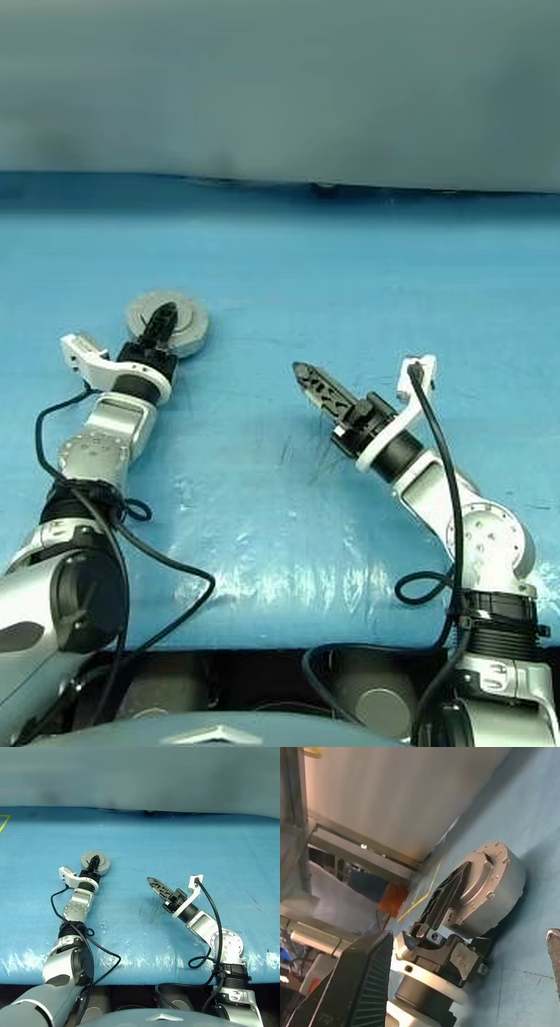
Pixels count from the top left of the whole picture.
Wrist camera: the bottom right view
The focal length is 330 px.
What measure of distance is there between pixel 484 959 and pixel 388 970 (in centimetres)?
24.6

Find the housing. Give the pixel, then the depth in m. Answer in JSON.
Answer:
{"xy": [490, 892], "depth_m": 0.281}

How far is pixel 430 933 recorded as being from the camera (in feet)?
0.93

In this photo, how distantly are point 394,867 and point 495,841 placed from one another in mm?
813

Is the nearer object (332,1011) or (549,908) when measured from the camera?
(332,1011)

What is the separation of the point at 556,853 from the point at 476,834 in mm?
313

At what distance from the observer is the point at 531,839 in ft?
1.17

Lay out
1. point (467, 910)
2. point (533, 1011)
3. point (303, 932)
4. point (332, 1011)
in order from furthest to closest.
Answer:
point (303, 932), point (467, 910), point (533, 1011), point (332, 1011)

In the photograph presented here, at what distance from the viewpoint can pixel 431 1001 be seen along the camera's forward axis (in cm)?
26.7

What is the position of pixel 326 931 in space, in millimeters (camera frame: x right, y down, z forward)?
(-288, 138, 1008)

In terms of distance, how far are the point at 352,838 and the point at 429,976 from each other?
2.730 feet

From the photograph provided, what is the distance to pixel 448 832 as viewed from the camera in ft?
2.89

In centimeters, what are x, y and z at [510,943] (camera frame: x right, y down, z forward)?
(8.6, 5.4, 30.0)

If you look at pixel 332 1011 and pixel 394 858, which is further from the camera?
pixel 394 858

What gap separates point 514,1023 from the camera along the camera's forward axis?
0.24m

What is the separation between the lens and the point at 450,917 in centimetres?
30.9

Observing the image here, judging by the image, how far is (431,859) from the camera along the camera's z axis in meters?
0.93

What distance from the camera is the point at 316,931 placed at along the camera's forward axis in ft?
3.28
